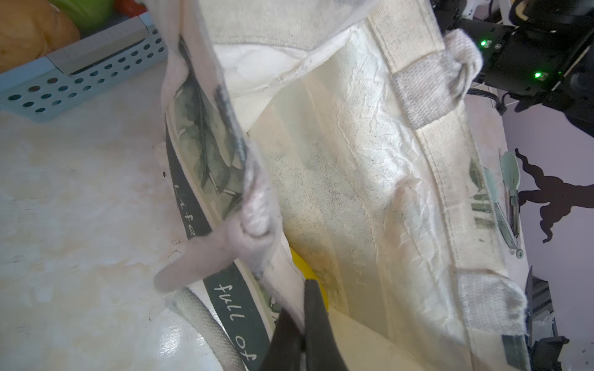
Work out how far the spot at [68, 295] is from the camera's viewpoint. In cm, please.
About 21.6 cm from the camera.
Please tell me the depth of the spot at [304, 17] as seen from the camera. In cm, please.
Depth: 9.5 cm.
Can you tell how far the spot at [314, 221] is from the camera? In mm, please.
Close to 256 mm.
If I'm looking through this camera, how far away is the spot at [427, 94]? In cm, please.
It's 14.0 cm away.
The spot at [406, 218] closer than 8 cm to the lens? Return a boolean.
False
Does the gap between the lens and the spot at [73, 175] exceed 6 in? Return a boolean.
True
